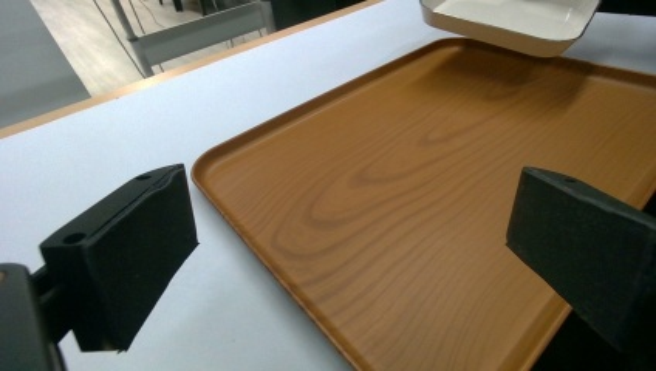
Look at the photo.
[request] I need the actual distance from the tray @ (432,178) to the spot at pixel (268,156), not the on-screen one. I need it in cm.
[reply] Roughly 13.7 cm
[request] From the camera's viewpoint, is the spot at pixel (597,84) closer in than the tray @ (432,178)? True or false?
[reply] False
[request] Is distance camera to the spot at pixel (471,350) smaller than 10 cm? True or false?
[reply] False
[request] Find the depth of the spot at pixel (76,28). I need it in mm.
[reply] Roughly 3487 mm
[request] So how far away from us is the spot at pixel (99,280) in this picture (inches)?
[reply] Roughly 2.4 in
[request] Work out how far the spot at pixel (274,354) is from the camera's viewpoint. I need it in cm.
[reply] Roughly 16.8 cm
